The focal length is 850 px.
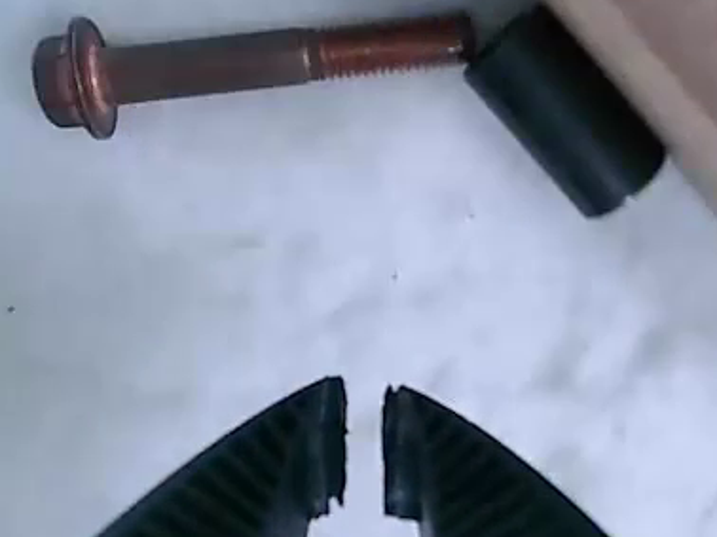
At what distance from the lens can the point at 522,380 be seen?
175mm

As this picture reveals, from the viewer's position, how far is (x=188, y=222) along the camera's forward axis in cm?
17.1

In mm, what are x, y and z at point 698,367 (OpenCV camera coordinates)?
(71, 20, 174)

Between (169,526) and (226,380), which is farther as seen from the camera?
(226,380)

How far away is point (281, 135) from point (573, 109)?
55mm

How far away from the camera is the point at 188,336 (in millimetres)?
178

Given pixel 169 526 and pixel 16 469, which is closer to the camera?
pixel 169 526

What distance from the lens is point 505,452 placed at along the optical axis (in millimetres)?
113

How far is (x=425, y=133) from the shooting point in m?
0.163

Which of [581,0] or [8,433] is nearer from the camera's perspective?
[581,0]

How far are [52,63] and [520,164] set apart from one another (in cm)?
8.6

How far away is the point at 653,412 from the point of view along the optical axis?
6.92 inches

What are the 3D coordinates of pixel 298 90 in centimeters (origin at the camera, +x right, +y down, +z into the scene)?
(-1.1, -3.3, 16.1)

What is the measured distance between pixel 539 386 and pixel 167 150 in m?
0.088

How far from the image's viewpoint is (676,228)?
0.543 ft

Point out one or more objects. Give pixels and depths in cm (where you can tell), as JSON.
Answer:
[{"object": "cardboard box", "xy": [685, 141]}, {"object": "copper bolt", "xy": [247, 59], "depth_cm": 15.2}, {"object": "black sleeve", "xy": [568, 112], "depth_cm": 14.4}]

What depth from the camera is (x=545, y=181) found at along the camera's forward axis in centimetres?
16.4
